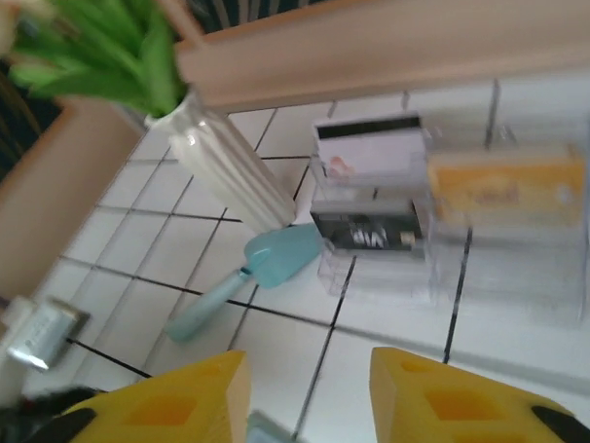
Depth estimate for point (x=182, y=121), please.
(a) 54.6 centimetres (b) 31.4 centimetres (c) 164.9 centimetres (d) 94.9 centimetres
Answer: b
Depth estimate for point (x=176, y=78), please.
(a) 3.1 centimetres (b) 29.2 centimetres (c) 13.8 centimetres (d) 6.5 centimetres
Answer: b
Depth estimate for point (x=497, y=229), please.
(a) 31.4 centimetres (b) 20.8 centimetres
Answer: a
